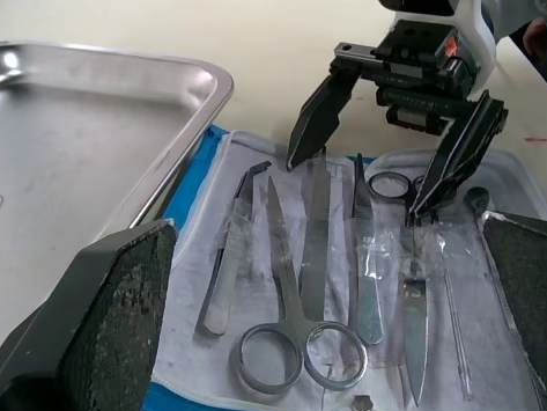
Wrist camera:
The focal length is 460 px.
Q1. What distance separates the point at (434, 56) from the camera? Roughly is fine. Spell it out.
A1. Twenty-three centimetres.

Q2. What is the depth value of the point at (376, 241)? Roughly is fine. Spell it out.
A2. Twenty-one centimetres.

Q3. Please compare the point at (4, 131) and the point at (34, 229) and say which is nearer to the camera.
A3. The point at (34, 229).

Q4. For the point at (486, 64) and the point at (356, 374), which is farther from the camera?
A4. The point at (486, 64).

Q5. The point at (488, 325) is how far from the camera? Roughly is fine. Spell it out.
A5. Seventeen centimetres.

